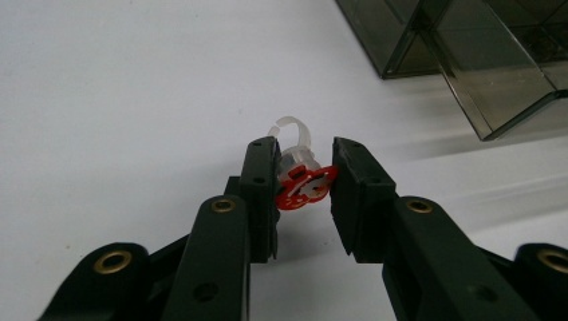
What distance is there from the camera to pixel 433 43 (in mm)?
144

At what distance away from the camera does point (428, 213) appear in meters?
0.070

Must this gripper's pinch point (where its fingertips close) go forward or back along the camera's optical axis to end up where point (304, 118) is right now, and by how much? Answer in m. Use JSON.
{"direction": "forward", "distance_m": 0.046}

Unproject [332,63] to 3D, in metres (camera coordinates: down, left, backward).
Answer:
(-0.062, -0.031, -0.184)

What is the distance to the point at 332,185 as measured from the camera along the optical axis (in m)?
0.101

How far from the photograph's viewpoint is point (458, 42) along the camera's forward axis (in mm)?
131

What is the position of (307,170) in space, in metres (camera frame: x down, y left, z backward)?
(0.003, -0.008, -0.095)

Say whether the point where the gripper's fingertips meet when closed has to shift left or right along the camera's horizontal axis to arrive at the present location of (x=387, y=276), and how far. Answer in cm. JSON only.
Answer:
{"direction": "right", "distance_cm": 1.8}

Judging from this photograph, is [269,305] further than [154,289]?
Yes

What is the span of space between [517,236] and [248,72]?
16.1cm

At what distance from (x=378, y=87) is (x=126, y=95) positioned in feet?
0.470

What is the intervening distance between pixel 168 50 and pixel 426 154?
16.0cm

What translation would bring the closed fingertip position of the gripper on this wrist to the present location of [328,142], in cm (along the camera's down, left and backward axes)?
(-1.1, -1.3, -3.9)

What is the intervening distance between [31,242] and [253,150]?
0.312 feet

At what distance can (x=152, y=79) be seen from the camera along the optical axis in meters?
0.161

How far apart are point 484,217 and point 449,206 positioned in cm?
1.7

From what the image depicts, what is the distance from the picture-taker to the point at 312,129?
154 mm

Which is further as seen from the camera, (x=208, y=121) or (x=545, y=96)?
(x=208, y=121)

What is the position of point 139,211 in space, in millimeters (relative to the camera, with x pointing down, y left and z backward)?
(22, 61, -122)

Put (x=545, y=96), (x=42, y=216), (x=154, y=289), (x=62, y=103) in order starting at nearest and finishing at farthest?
(x=154, y=289) < (x=545, y=96) < (x=42, y=216) < (x=62, y=103)

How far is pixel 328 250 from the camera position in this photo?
0.121 metres

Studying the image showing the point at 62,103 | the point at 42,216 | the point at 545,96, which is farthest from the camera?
the point at 62,103

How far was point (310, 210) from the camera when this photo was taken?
0.426 feet

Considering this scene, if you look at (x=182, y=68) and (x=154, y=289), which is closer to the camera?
(x=154, y=289)

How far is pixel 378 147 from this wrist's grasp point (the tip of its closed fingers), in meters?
0.057

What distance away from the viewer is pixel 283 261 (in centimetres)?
11.7

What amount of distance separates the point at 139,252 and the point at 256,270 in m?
0.061
